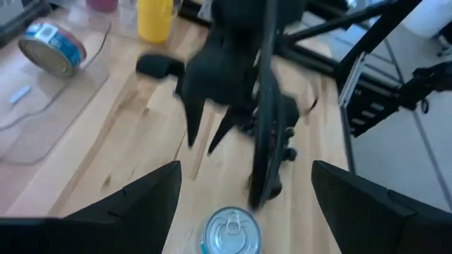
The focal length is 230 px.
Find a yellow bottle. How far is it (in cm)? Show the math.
Location: (150, 14)
Edges: (138, 21), (171, 21)
Size in the image = 171 - 138 = 33 px
True size: about 7.3 cm
Depth = focal length * true size / size in the image = 230 * 7.3 / 33 = 50.9 cm
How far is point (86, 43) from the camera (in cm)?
47.3
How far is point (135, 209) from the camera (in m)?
0.06
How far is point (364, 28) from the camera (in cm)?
63.8
